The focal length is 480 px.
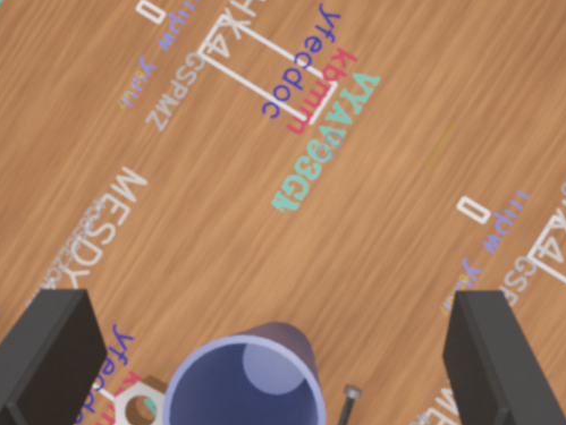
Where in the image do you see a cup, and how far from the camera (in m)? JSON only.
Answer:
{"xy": [246, 414], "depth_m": 0.267}

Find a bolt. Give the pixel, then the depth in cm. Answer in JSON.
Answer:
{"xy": [346, 410], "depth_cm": 29.2}

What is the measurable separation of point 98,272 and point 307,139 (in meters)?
0.17

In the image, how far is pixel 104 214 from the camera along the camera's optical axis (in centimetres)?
32.8

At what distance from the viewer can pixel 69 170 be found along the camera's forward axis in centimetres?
33.3

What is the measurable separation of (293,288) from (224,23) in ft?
0.60

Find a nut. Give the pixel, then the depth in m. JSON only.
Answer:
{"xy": [132, 414], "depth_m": 0.307}

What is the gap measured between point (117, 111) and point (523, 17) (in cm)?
27.4

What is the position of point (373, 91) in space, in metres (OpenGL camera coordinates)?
(0.060, 0.079, -0.314)

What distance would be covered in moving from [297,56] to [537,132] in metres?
0.16

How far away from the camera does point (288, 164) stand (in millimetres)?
316

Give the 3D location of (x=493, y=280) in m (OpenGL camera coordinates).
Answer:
(0.133, -0.043, -0.295)

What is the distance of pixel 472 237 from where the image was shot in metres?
0.30

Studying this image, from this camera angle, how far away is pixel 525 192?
298 millimetres

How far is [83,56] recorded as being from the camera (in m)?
0.34

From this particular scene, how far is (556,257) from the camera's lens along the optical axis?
0.29 m

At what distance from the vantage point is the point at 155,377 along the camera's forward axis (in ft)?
1.03
